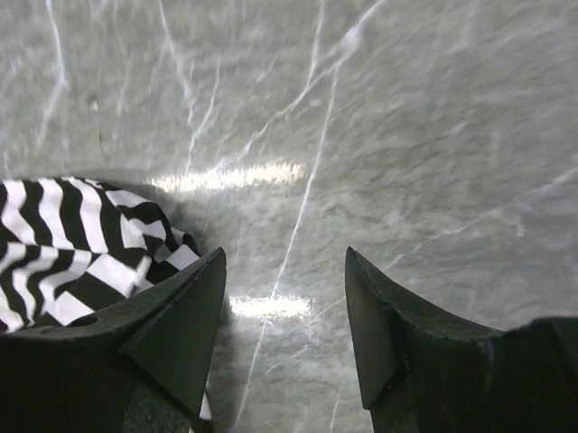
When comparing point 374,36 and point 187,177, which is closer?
point 374,36

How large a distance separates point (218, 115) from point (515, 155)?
228 millimetres

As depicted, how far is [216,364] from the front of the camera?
1.006ft

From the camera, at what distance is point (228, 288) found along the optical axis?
11.81 inches

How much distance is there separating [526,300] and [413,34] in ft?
0.688

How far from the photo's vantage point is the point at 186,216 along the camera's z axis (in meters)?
0.305

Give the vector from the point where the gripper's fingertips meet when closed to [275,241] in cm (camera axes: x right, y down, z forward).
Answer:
(-1.1, 0.3, 14.0)

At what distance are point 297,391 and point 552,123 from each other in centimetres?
27.8

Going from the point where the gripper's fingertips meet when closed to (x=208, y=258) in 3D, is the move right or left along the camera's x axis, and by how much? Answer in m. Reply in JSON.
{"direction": "left", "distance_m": 0.027}

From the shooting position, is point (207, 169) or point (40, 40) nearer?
point (207, 169)

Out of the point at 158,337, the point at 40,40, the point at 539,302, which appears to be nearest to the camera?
the point at 158,337

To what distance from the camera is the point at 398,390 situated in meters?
0.074

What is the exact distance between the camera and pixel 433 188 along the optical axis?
0.857 feet

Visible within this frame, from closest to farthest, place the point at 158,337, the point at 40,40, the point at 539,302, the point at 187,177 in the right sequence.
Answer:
the point at 158,337, the point at 539,302, the point at 187,177, the point at 40,40

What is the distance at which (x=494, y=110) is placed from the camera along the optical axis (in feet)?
0.819

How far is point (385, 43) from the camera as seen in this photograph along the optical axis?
0.263 meters

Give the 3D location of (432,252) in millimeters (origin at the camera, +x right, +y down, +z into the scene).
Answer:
(101, 28, 264)

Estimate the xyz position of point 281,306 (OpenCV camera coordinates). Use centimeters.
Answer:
(-1.2, 7.5, 29.1)

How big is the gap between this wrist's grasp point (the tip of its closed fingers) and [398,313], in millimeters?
74

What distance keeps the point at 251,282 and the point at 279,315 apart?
1.39 inches

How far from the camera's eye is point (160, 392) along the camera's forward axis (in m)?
0.081

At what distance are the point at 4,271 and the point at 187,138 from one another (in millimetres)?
208

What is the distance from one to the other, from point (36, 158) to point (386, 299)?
1.220ft

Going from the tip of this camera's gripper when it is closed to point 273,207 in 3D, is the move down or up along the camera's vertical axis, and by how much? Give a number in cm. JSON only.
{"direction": "up", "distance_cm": 2.5}

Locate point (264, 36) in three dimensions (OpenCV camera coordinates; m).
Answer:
(-0.026, -0.142, 0.282)

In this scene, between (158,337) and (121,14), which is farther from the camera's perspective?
(121,14)

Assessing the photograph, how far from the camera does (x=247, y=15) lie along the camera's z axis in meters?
0.284
